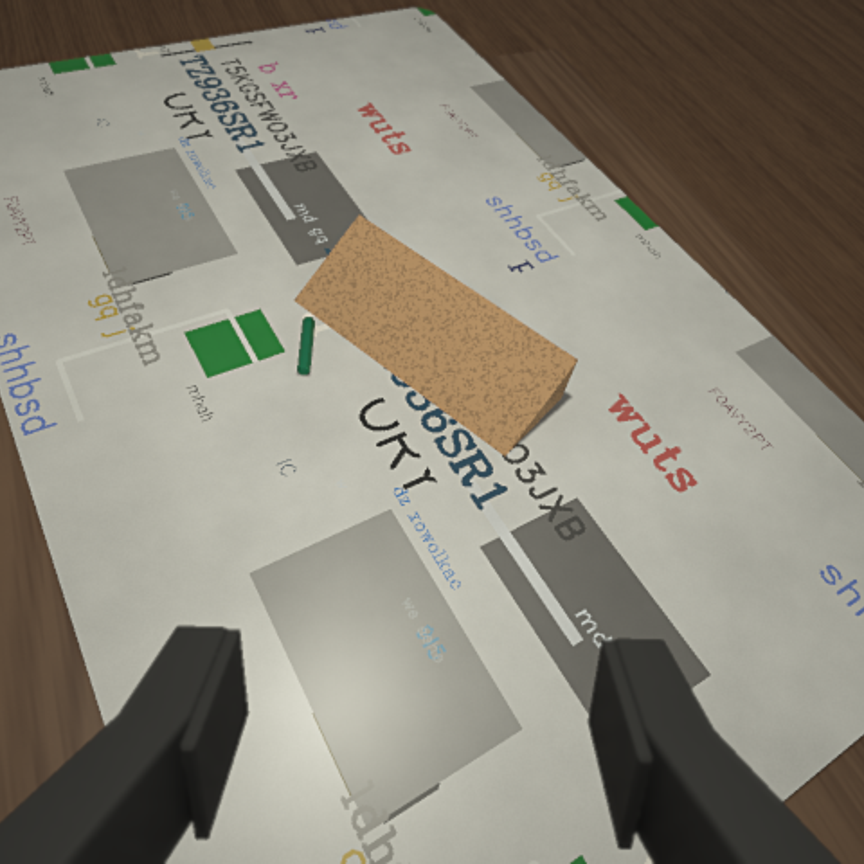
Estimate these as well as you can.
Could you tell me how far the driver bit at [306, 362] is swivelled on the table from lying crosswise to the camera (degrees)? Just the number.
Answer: 89
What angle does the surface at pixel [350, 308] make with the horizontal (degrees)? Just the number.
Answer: 31
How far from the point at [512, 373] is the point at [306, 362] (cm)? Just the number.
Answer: 10.6
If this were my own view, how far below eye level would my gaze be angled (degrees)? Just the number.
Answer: 55
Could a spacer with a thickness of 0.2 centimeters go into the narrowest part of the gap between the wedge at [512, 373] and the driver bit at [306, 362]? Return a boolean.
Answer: true
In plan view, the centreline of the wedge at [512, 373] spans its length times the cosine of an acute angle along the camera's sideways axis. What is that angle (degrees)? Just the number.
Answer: 40
